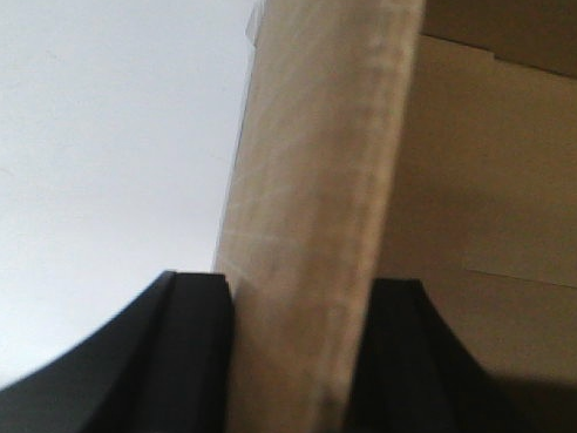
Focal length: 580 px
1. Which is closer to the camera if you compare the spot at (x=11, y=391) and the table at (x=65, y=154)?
spot at (x=11, y=391)
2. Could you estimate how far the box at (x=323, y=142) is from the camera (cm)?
8.2
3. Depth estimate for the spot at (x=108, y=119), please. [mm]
417
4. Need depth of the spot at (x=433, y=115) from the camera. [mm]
365
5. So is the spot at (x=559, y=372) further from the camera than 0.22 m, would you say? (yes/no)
yes
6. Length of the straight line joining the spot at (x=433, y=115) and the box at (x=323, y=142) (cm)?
30.1
